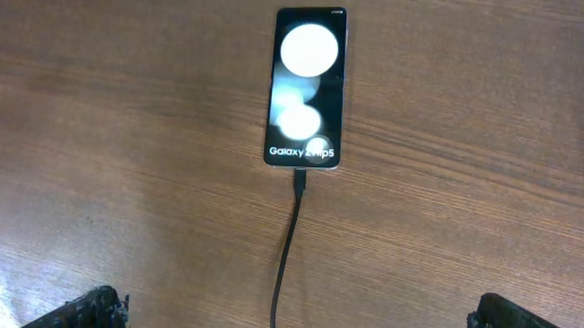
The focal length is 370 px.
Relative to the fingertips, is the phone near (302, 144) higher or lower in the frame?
higher
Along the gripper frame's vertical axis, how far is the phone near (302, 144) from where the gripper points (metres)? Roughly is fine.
down by 0.05 metres
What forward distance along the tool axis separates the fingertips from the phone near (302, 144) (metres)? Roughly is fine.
0.25 metres
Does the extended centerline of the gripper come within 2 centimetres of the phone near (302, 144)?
no
